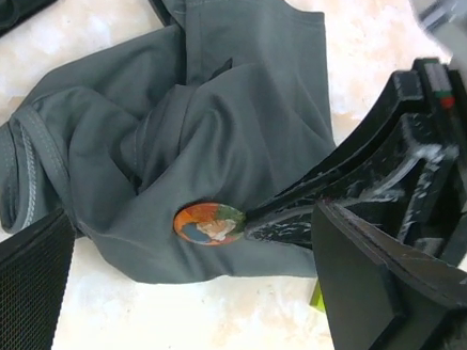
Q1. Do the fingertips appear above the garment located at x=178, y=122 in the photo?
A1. no

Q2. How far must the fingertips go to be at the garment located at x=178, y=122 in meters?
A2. 0.135

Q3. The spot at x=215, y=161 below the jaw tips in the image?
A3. no

